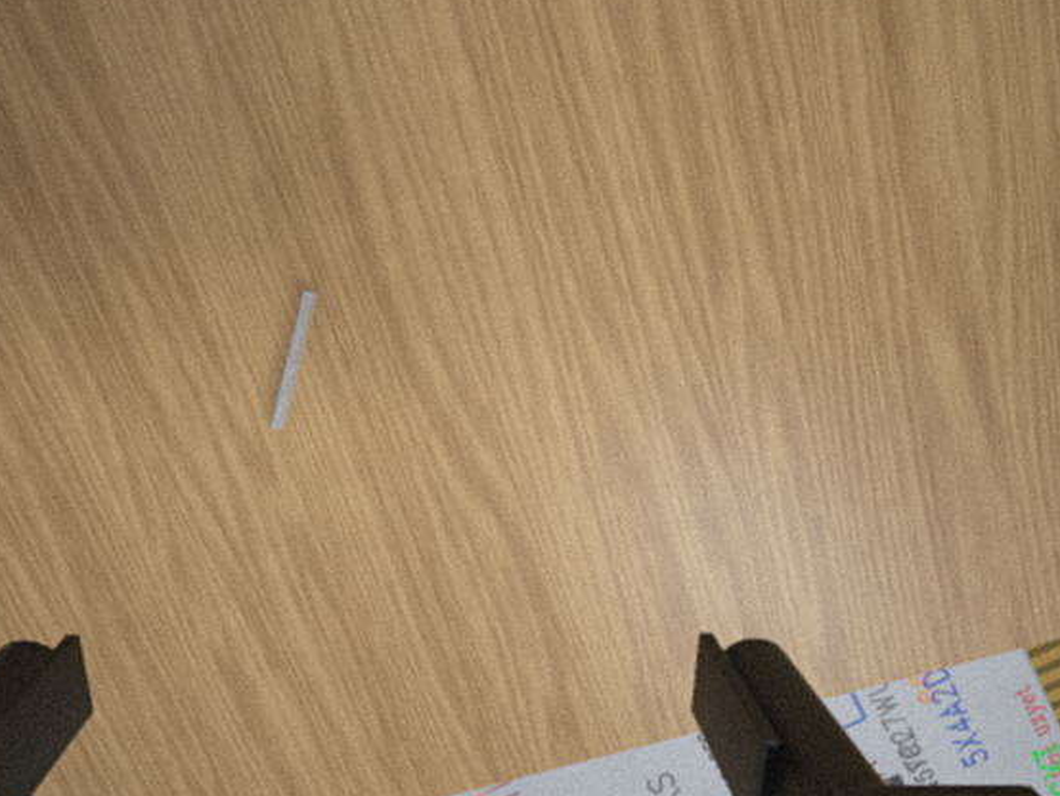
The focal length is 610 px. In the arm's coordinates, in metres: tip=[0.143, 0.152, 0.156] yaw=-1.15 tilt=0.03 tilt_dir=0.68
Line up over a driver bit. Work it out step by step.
Driver bit: at (293, 358)
Spot straight below the gripper: (422, 474)
Gap right in the image ≈ -0.037 m
Gap up in the image ≈ 0.038 m
Image right, in the arm's axes = (cos(yaw), sin(yaw)) = (cos(-1.15), sin(-1.15)) = (0.408, -0.913)
Image up, in the arm's axes = (-sin(yaw), cos(yaw)) = (0.913, 0.408)
Move = gap right · image right + gap up · image up = -0.037 · (0.408, -0.913) + 0.038 · (0.913, 0.408) = (0.020, 0.049) m
Target = tip + move = (0.143, 0.152) + (0.020, 0.049) = (0.163, 0.201) m
Distance to move = √(0.020² + 0.049²) = 0.053 m
Lined up before the move (within 0.02 m)? 0.053 ≥ 0.02, so no
